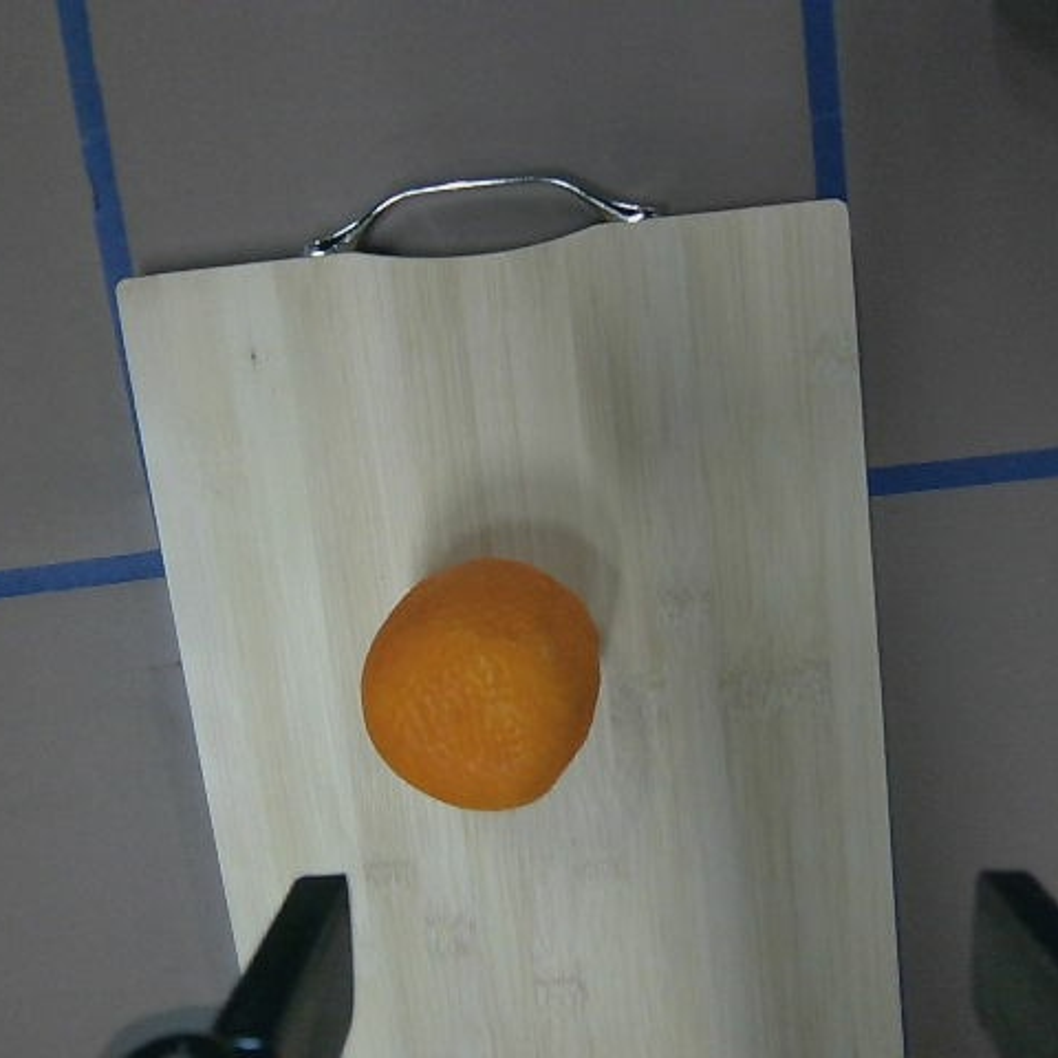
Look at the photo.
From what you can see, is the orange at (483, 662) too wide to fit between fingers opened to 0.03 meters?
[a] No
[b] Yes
[b]
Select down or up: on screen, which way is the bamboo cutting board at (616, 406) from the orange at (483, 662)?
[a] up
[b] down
[a]
